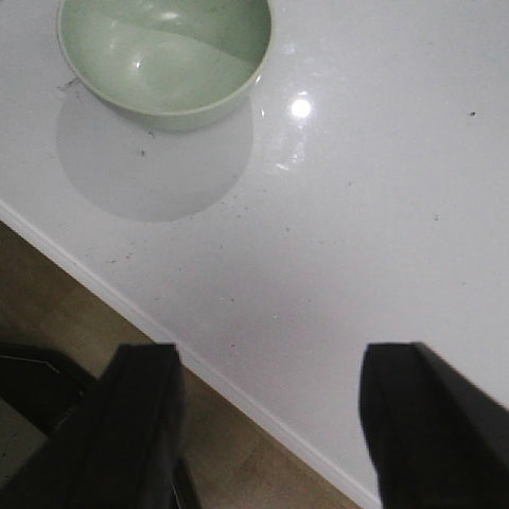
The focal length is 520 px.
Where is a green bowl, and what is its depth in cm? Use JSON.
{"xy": [176, 63], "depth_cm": 38.2}
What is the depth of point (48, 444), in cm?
8.1
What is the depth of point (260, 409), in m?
0.320
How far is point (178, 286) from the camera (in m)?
0.338
